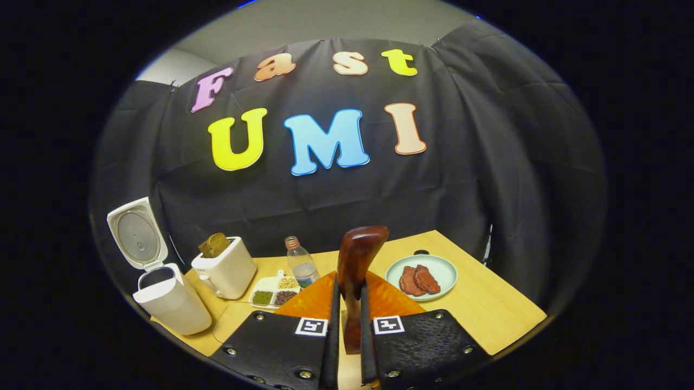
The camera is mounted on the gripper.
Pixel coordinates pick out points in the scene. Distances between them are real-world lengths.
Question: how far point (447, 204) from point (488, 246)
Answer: about 14.4 inches

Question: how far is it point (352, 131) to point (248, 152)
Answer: about 19.6 inches

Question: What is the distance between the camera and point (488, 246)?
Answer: about 25.8 inches

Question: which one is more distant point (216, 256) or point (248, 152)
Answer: point (248, 152)

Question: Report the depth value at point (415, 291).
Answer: about 14.1 inches

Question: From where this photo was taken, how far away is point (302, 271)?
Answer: about 14.3 inches

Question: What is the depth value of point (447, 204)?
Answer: about 30.9 inches

